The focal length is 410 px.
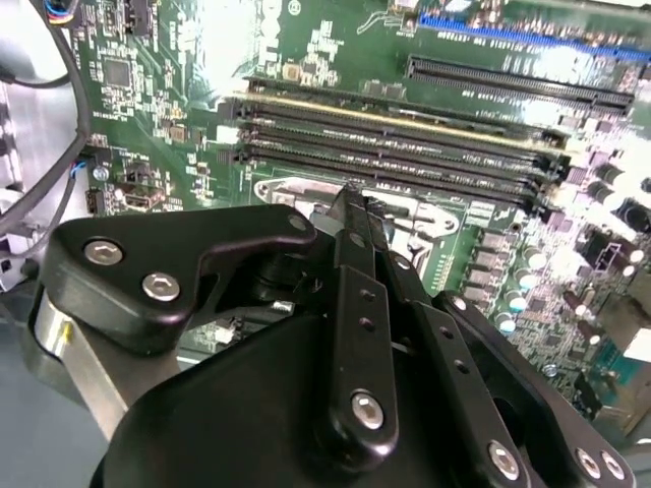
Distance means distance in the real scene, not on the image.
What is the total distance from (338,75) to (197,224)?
0.114 m

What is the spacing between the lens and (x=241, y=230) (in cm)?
9.7

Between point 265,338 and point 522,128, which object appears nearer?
point 265,338

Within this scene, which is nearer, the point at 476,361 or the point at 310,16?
the point at 476,361

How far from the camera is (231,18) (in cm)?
17.1

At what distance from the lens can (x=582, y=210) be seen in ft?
0.619

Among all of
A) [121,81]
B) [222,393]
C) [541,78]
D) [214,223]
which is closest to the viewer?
[222,393]

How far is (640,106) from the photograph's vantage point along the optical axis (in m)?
0.167

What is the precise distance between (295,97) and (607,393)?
0.225 metres

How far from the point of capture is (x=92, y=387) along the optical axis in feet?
0.222

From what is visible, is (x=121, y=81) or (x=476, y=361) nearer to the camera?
(x=476, y=361)

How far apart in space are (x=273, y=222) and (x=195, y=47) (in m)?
0.117

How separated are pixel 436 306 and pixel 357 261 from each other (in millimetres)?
28

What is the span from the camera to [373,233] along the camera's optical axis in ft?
0.449

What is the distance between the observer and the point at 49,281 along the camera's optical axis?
0.070m

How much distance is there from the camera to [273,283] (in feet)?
0.354

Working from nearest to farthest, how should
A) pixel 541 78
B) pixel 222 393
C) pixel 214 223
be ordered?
pixel 222 393 < pixel 214 223 < pixel 541 78

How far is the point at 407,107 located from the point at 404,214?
0.164 feet

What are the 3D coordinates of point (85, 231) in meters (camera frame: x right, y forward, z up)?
(-0.044, 0.075, 0.002)

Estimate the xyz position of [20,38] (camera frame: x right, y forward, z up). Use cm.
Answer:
(-15.1, 19.9, 10.2)

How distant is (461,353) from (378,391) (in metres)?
0.029

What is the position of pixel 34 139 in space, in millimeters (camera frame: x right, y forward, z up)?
(-163, 224, 57)

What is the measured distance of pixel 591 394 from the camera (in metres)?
0.218
